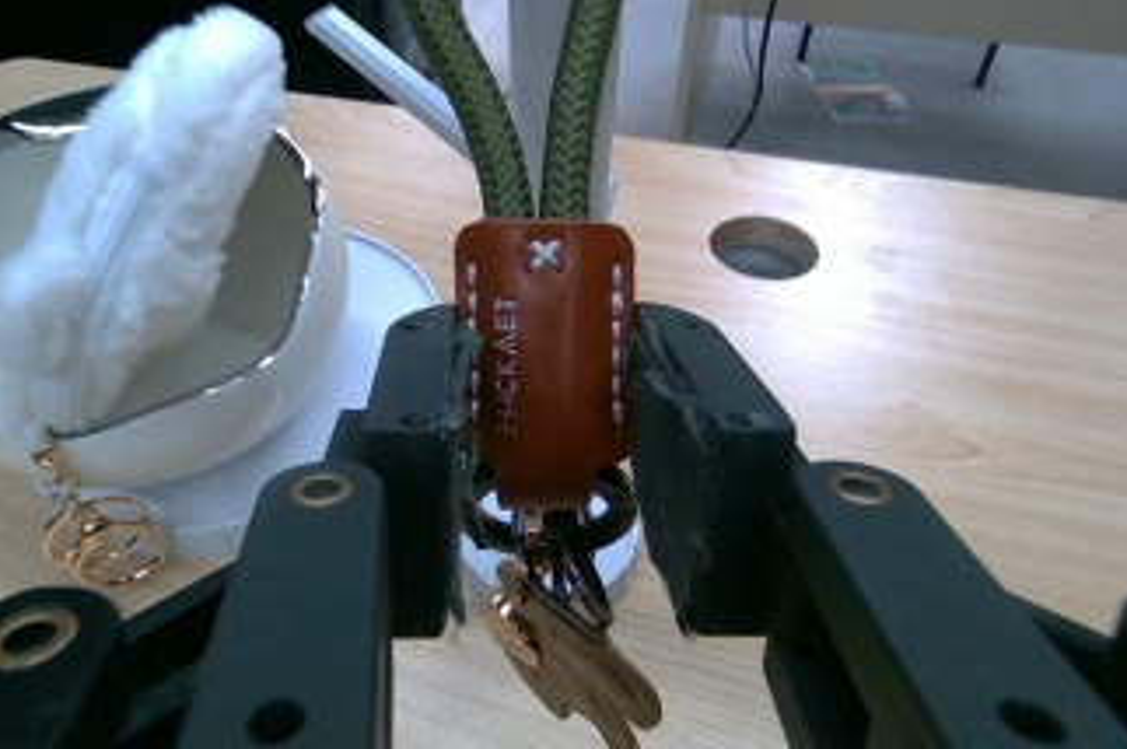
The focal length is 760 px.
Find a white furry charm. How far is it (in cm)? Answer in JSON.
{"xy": [103, 288], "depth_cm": 17.2}
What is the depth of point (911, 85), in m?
1.74
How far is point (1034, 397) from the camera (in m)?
0.28
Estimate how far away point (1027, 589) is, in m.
0.23
